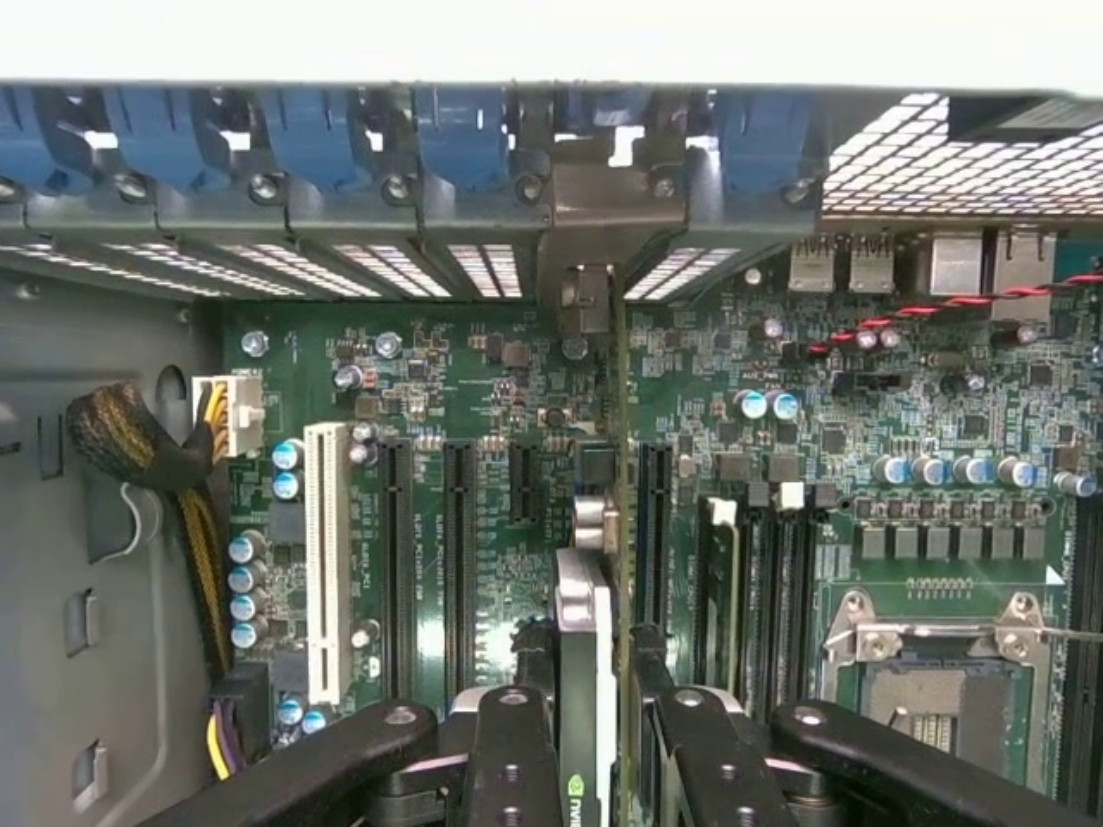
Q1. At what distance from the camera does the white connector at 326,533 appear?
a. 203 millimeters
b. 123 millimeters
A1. a.

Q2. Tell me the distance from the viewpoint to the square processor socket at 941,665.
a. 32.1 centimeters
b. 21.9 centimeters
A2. b.

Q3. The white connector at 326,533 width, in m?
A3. 0.013 meters

